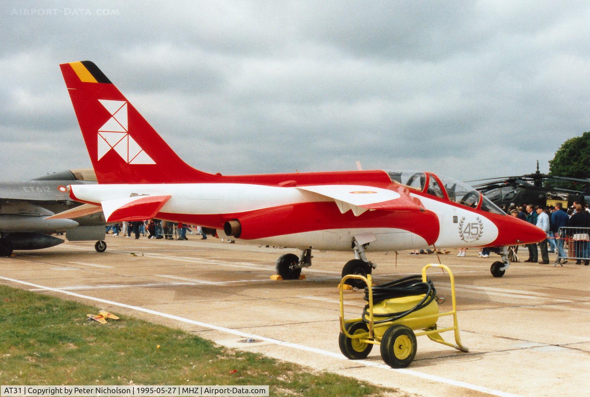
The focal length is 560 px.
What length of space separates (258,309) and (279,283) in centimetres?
405

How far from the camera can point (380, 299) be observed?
6.36 meters

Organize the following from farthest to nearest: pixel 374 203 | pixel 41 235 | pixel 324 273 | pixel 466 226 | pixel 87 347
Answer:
pixel 41 235 → pixel 324 273 → pixel 466 226 → pixel 374 203 → pixel 87 347

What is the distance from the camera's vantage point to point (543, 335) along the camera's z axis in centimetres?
754

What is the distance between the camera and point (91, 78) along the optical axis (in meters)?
12.2

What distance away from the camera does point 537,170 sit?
30.8m

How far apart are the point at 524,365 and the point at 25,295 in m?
8.65

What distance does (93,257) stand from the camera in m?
21.1

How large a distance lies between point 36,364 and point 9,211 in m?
16.9

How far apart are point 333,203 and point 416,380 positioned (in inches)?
284

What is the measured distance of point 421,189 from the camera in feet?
43.6

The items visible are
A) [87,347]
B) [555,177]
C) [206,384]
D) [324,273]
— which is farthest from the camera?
[555,177]

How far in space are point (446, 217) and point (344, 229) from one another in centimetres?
270

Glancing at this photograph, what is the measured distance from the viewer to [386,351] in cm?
577

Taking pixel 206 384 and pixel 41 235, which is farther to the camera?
pixel 41 235

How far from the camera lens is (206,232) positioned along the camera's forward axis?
13.2 m

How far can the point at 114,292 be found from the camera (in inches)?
452

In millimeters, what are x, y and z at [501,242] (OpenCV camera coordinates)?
(5313, 1131, 14375)

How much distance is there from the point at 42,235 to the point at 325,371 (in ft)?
63.2

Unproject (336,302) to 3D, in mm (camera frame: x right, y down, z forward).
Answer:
(771, 1933, 10359)

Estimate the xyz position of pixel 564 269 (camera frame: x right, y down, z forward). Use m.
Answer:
(8.52, 2.25, 17.66)

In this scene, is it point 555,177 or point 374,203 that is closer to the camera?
point 374,203

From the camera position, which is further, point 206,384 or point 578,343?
point 578,343
